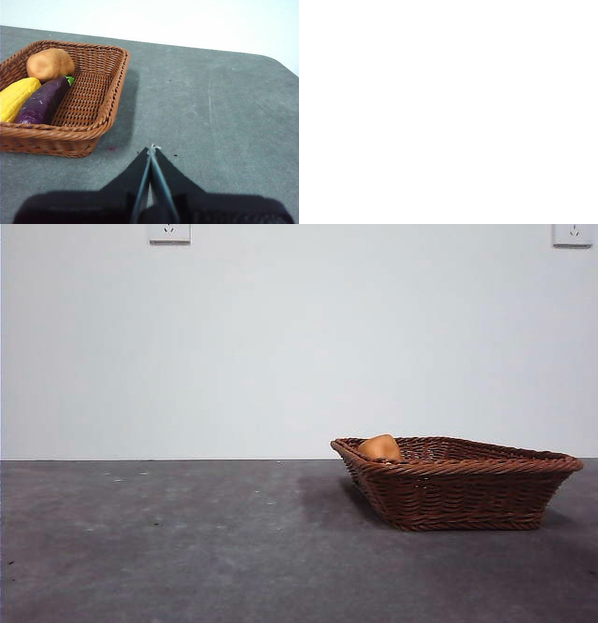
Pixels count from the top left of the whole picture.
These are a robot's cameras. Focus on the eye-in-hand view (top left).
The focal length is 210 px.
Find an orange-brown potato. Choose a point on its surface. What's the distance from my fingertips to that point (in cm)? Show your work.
Where the fingertips would meet: pixel (152, 151), depth ≈ 13.4 cm
Orange-brown potato: pixel (49, 63), depth ≈ 35.4 cm
Ahead = object depth - fingertip depth = 35.4 - 13.4 = 22.0 cm
Right of the fingertips ≈ -17.3 cm
Down from the fingertips ≈ -10.6 cm
Total distance = √(ahead² + right² + down²) = √(22.0² + (-17.3)² + (-10.6)²) = 29.9 cm
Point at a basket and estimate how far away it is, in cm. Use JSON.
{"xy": [89, 100], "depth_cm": 37.0}
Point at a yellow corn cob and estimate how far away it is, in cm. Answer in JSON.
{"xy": [15, 96], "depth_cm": 28.1}
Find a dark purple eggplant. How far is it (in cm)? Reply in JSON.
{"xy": [43, 100], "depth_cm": 28.0}
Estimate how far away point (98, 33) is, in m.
0.715
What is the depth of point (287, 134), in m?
0.369
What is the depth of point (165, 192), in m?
0.083
